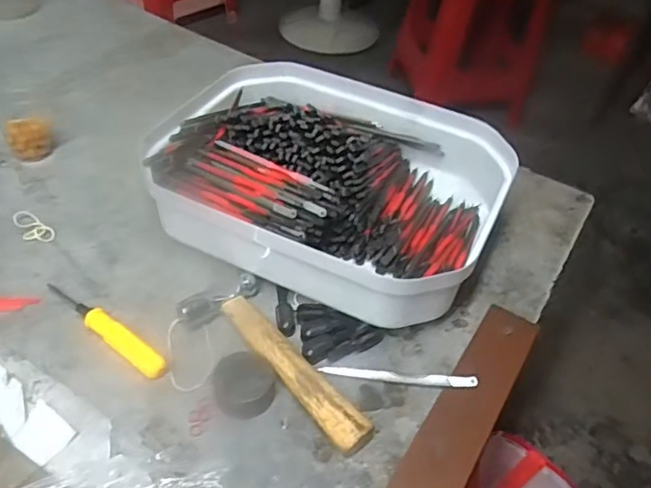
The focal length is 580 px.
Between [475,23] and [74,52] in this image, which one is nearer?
[74,52]

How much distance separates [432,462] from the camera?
35.8cm

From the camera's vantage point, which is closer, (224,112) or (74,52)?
(224,112)

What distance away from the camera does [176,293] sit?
439 millimetres

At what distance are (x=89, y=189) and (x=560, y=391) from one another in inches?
39.01

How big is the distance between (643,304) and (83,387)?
161.3 centimetres

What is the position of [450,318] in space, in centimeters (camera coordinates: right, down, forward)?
(9.5, 5.7, 44.0)

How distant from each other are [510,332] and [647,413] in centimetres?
96.6

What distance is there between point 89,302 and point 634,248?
162.5 cm

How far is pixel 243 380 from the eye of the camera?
0.360 metres

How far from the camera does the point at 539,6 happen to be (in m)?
1.649

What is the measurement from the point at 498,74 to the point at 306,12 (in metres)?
0.768

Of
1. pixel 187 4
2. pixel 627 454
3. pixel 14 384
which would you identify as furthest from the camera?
pixel 187 4

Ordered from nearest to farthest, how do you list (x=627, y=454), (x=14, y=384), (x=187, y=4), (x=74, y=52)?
1. (x=14, y=384)
2. (x=74, y=52)
3. (x=627, y=454)
4. (x=187, y=4)

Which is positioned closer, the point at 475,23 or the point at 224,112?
the point at 224,112

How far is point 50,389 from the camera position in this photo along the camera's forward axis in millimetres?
374

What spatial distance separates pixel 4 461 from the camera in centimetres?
33.6

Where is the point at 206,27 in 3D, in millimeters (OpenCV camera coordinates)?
(-441, -803, 2147)

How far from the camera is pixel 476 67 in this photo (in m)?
2.181

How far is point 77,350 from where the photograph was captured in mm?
395

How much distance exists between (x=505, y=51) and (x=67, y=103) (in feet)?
5.951

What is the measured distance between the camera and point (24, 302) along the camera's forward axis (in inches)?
16.56

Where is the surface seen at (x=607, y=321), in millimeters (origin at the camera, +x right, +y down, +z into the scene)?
(621, 171, 1278)
